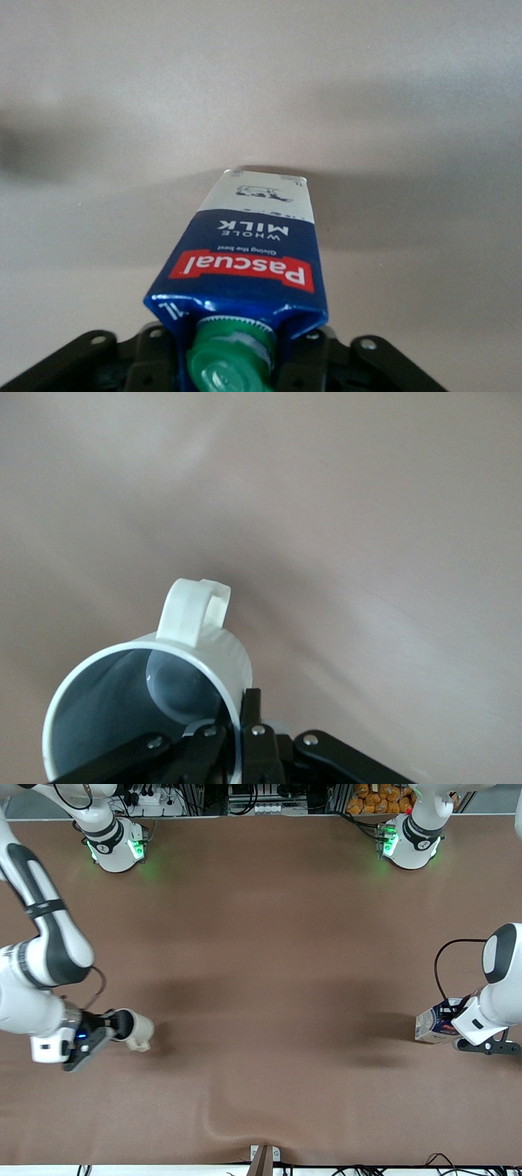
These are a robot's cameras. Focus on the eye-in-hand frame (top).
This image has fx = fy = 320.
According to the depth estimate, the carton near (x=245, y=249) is 5 inches from the camera.
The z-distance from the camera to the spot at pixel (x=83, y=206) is 13 inches.
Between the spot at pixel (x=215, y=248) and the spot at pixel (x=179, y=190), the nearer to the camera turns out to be the spot at pixel (x=215, y=248).
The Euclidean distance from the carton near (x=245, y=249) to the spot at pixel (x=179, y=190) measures 8 inches.
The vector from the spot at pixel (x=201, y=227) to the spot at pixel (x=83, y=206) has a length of 10 inches.
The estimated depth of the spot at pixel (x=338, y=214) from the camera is 13 inches.
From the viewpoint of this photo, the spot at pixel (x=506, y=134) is 11 inches away.
